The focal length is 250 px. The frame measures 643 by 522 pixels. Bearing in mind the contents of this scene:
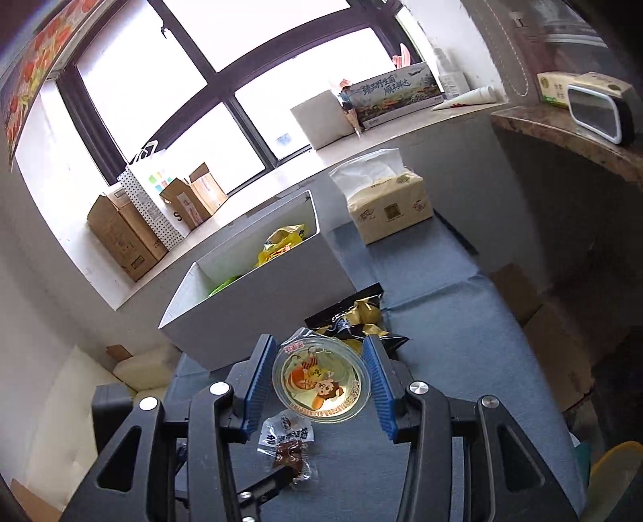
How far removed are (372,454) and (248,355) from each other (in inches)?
9.61

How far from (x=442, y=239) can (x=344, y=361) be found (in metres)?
0.294

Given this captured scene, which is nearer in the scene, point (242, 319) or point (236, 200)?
point (242, 319)

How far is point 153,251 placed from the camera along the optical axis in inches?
32.49

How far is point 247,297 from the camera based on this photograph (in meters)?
0.296

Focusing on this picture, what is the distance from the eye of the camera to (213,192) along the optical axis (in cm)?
93.5

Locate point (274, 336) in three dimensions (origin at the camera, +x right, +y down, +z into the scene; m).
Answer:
(-0.060, 0.082, 0.338)

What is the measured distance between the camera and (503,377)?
0.159m

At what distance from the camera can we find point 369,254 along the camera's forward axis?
40.0cm

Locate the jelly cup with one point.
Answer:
[321, 380]

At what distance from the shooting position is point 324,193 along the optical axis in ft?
1.643

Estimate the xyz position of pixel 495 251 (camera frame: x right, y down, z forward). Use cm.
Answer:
(49.8, -7.3, 55.8)

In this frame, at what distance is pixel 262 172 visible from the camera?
3.300ft

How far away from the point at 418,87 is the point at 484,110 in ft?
1.035

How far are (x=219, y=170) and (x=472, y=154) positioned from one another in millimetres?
1024

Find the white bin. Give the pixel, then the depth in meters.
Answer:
(261, 297), 0.299 meters

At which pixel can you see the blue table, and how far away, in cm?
[461, 341], 20.9 cm

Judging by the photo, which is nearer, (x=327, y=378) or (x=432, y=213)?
(x=327, y=378)

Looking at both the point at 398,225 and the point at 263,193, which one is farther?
the point at 263,193

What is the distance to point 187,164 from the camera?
0.976 meters
